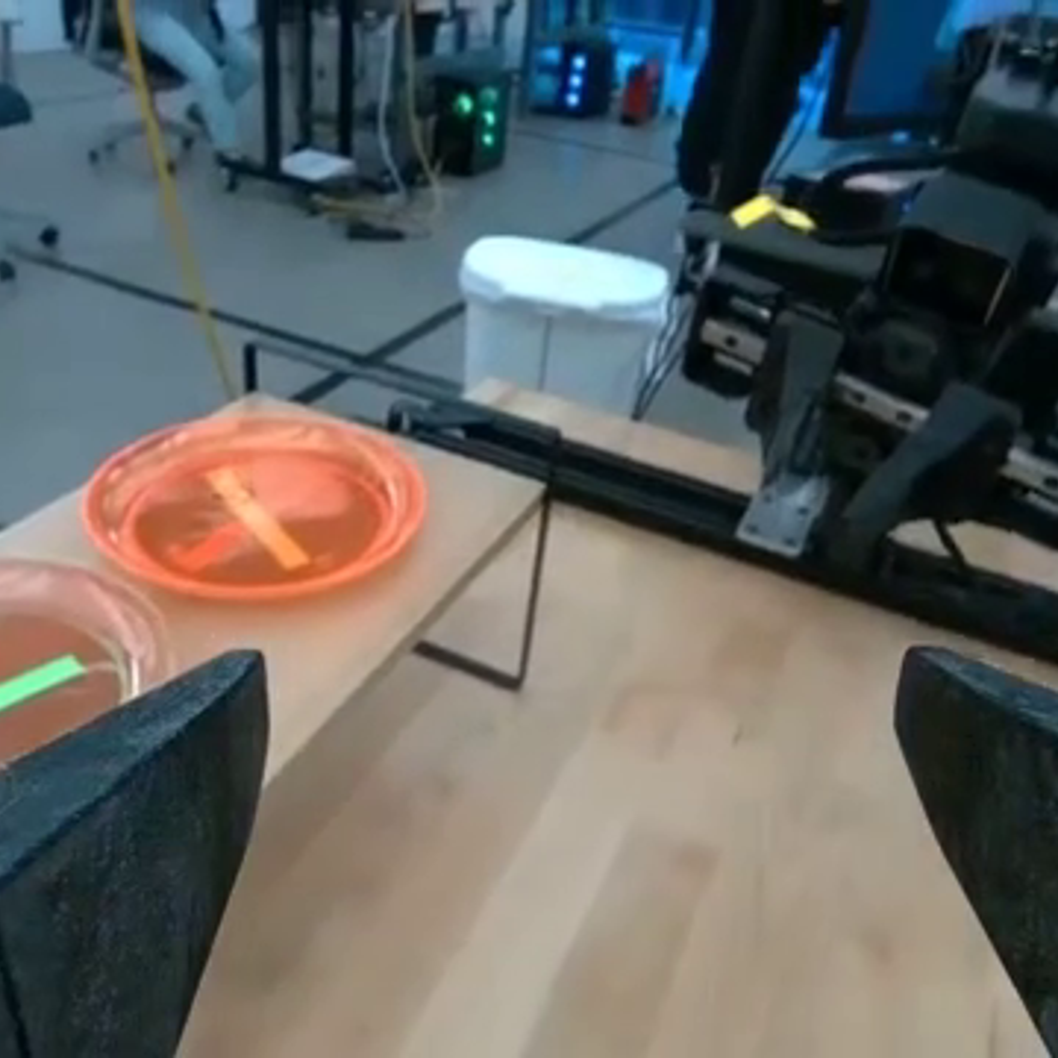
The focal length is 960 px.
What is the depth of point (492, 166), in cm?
480.1
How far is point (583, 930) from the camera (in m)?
0.457
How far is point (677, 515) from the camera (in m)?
0.759
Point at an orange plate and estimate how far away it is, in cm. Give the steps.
Pixel: (248, 509)
Opposite edges: (83, 508), (424, 508)
Apparent span = 424 - 83 = 341 px
Real span ~ 15.7 cm
Depth = focal length * real span / apparent span = 960 * 15.7 / 341 = 44.2 cm
